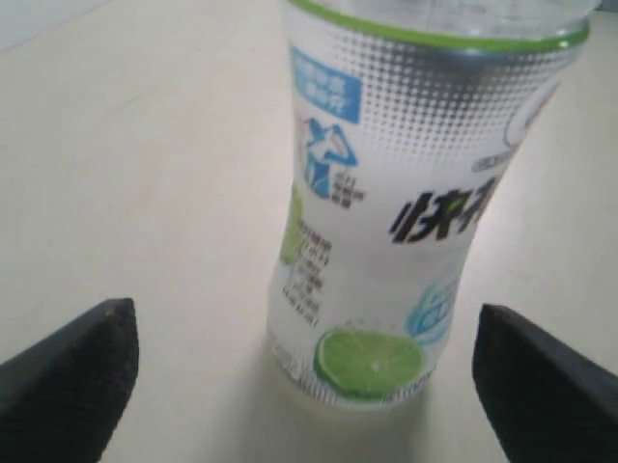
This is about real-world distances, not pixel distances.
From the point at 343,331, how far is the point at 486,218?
15.6 cm

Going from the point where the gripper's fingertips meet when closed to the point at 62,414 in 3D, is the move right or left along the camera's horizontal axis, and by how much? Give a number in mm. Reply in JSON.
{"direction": "left", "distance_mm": 46}

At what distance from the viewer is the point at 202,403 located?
0.18 meters

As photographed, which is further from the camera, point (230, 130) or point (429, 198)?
point (230, 130)

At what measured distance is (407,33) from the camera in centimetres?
9.0

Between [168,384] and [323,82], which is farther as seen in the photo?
[168,384]

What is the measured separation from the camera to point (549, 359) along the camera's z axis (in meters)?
0.09

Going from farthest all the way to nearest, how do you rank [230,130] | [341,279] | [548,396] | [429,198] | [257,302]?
[230,130], [257,302], [341,279], [429,198], [548,396]

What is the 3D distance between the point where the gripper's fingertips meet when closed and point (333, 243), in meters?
0.03

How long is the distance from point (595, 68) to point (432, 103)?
456mm

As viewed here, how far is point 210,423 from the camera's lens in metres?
0.17

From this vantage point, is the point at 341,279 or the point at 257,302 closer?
the point at 341,279

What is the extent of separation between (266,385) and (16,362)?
11.2 cm

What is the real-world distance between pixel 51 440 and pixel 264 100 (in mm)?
306

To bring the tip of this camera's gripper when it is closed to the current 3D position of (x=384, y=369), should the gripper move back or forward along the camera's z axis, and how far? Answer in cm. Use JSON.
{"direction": "forward", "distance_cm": 3.4}

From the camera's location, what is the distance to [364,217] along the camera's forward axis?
11.9 cm

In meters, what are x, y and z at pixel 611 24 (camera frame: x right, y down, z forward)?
(0.363, -0.221, 0.571)

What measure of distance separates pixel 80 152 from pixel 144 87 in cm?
9.5

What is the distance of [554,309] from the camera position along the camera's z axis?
221mm

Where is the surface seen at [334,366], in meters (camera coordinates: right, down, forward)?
(0.009, 0.051, 0.155)

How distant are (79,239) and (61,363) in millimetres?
168

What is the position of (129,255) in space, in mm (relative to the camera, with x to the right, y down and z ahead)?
(-86, 22, 232)

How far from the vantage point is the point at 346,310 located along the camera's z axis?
141 millimetres

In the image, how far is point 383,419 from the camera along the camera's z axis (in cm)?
17.5

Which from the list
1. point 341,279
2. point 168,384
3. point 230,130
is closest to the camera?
point 341,279

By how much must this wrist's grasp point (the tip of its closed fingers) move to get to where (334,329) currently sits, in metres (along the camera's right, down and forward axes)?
(0.007, 0.005, 0.027)

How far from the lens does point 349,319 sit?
14.3cm
